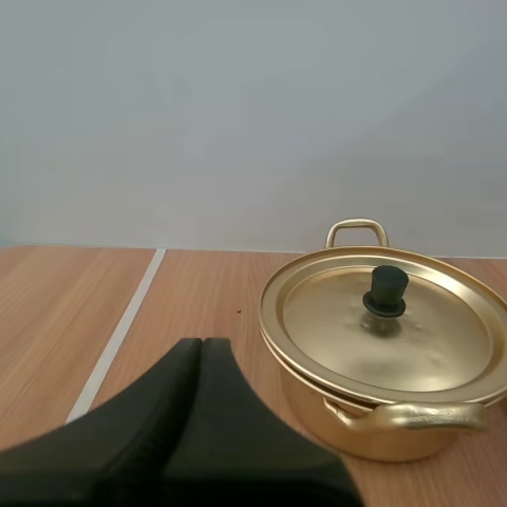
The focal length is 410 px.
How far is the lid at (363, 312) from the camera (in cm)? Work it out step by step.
Physical size ≈ 16.8 cm
Endpoints: (283, 267), (505, 392)
Size in pixels = sqrt((505 - 283)^2 + (392 - 267)^2) = 255 px
Depth = focal length * physical size / size in pixels = 410 * 16.8 / 255 = 27.0 cm
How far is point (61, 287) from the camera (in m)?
0.435
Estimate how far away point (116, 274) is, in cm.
45.8
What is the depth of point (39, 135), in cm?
44.2
